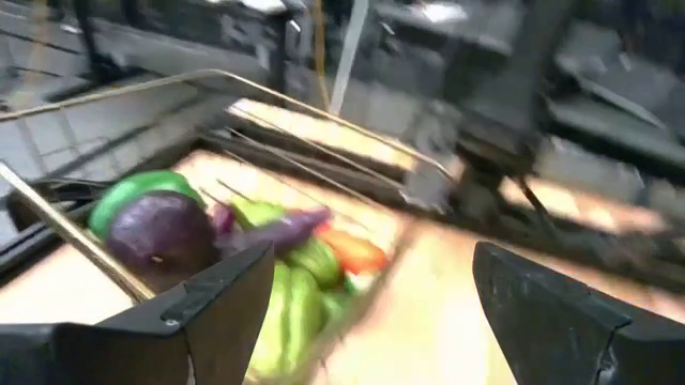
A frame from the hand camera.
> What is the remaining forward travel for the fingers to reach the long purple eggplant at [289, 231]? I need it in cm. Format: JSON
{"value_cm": 15.3}
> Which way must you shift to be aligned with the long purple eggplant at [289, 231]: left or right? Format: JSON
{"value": "left"}
